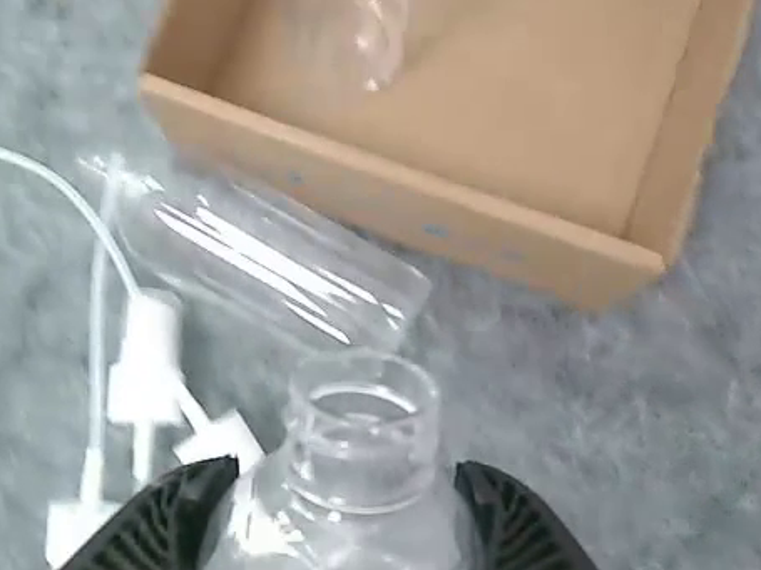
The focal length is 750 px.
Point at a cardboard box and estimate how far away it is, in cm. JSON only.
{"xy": [532, 147], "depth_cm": 27.7}
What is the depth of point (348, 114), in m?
0.28
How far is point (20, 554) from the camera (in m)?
0.24
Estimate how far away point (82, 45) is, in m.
0.28
